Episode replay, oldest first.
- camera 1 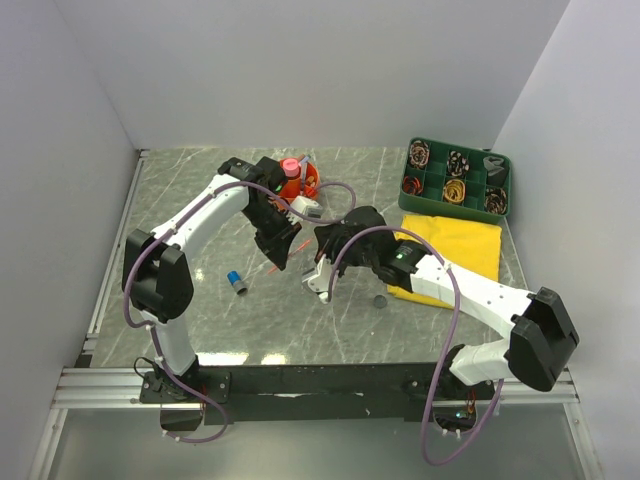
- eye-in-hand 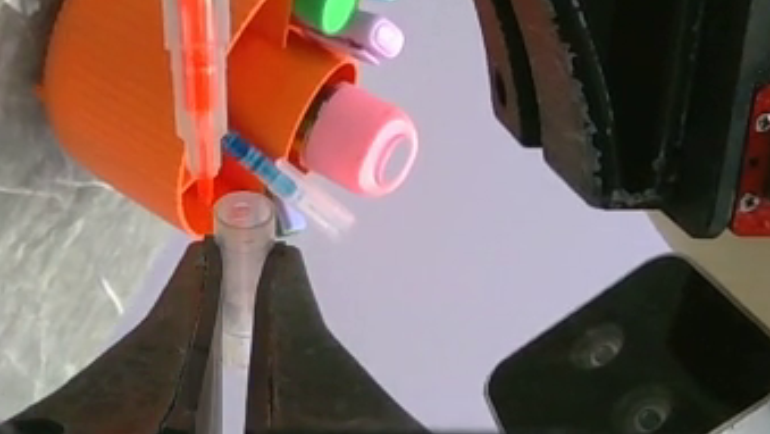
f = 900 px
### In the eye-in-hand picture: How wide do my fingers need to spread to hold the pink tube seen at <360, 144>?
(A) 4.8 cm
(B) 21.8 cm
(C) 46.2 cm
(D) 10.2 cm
(A) 4.8 cm

